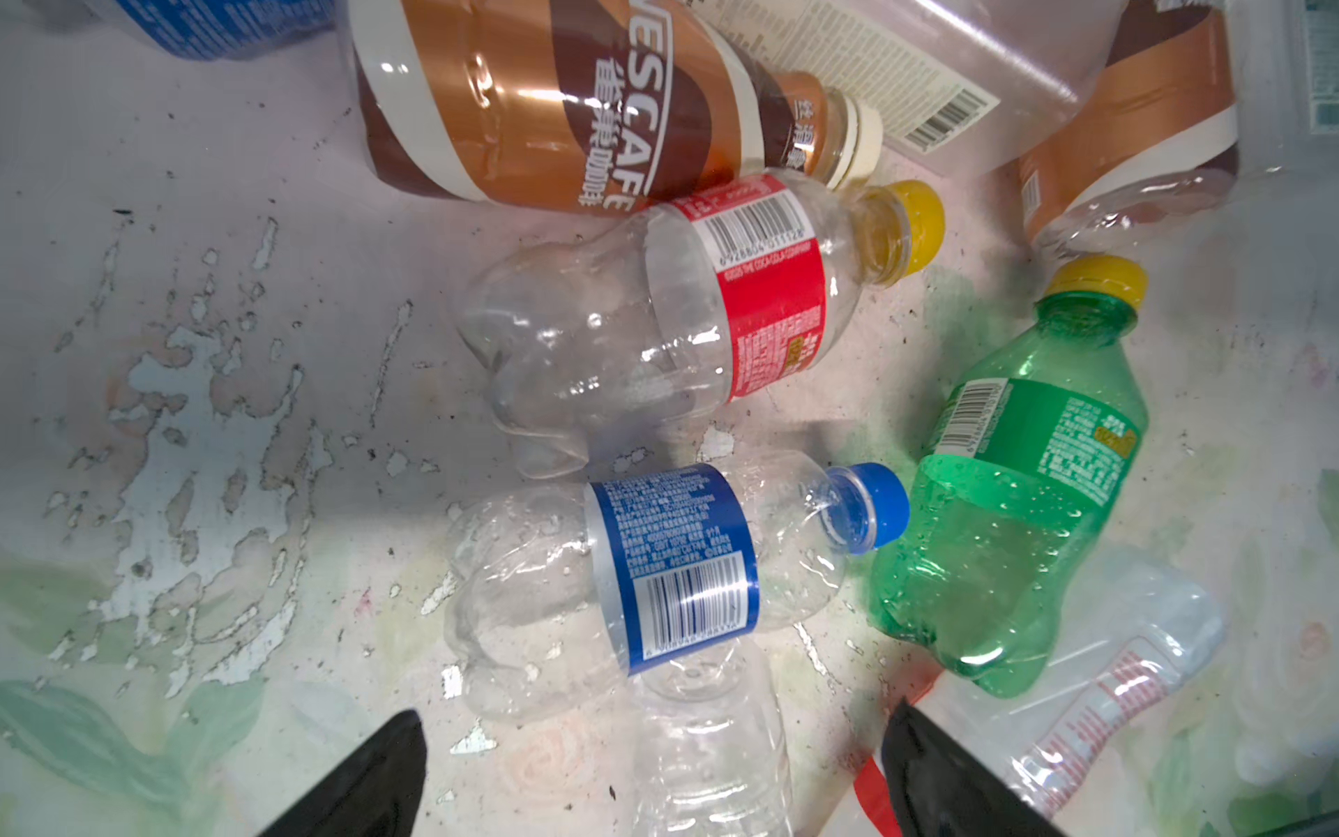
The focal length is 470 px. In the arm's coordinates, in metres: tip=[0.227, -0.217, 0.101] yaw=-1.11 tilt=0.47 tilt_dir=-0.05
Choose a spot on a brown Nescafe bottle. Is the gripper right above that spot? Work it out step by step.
Brown Nescafe bottle: pixel (574, 106)
Where the gripper would land: (613, 643)
Offset right in the picture ~ -0.010 m
Offset up in the picture ~ 0.132 m
Picture right, in the arm's axes = (cos(yaw), sin(yaw)) = (cos(-1.11), sin(-1.11)) = (0.445, -0.896)
Picture up, in the arm's axes = (-sin(yaw), cos(yaw)) = (0.896, 0.445)
Move = offset right * picture right + offset up * picture up = -0.010 * (0.445, -0.896) + 0.132 * (0.896, 0.445) = (0.114, 0.068) m
Goal = tip + move = (0.227, -0.217) + (0.114, 0.068) = (0.341, -0.149) m
Length of the move = sqrt(0.114**2 + 0.068**2) = 0.133 m
Lined up (within 0.02 m)? 0.133 >= 0.02, so no
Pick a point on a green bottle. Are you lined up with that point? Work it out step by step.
Green bottle: pixel (1043, 423)
Where the gripper would land: (613, 643)
Offset right in the picture ~ 0.149 m
Offset up in the picture ~ 0.058 m
Picture right, in the arm's axes = (cos(yaw), sin(yaw)) = (cos(-1.11), sin(-1.11)) = (0.445, -0.896)
Picture up, in the arm's axes = (-sin(yaw), cos(yaw)) = (0.896, 0.445)
Move = offset right * picture right + offset up * picture up = 0.149 * (0.445, -0.896) + 0.058 * (0.896, 0.445) = (0.118, -0.108) m
Goal = tip + move = (0.227, -0.217) + (0.118, -0.108) = (0.345, -0.325) m
Length of the move = sqrt(0.118**2 + (-0.108)**2) = 0.160 m
Lined up (within 0.02 m)? 0.160 >= 0.02, so no
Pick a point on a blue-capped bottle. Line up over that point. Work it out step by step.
Blue-capped bottle: pixel (621, 573)
Where the gripper would land: (613, 643)
Offset right in the picture ~ 0.001 m
Offset up in the picture ~ 0.018 m
Picture right, in the arm's axes = (cos(yaw), sin(yaw)) = (cos(-1.11), sin(-1.11)) = (0.445, -0.896)
Picture up, in the arm's axes = (-sin(yaw), cos(yaw)) = (0.896, 0.445)
Move = offset right * picture right + offset up * picture up = 0.001 * (0.445, -0.896) + 0.018 * (0.896, 0.445) = (0.017, 0.007) m
Goal = tip + move = (0.227, -0.217) + (0.017, 0.007) = (0.244, -0.210) m
Length of the move = sqrt(0.017**2 + 0.007**2) = 0.018 m
Lined up before the move (within 0.02 m)? 0.018 < 0.02, so yes
